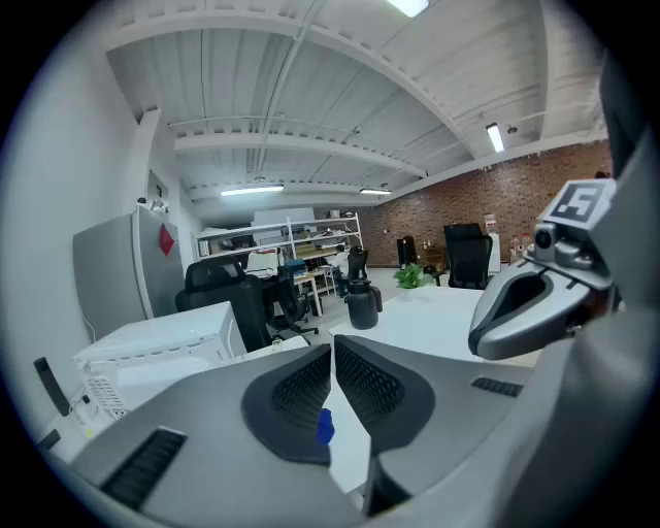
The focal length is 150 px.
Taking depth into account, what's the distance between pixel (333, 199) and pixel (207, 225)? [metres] Looks like 3.595 metres.
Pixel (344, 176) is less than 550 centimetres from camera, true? yep
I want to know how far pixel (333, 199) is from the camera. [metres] Around 4.398 metres.
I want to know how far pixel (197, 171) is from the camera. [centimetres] Its depth is about 196.2 centimetres.
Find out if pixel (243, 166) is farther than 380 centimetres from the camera nope
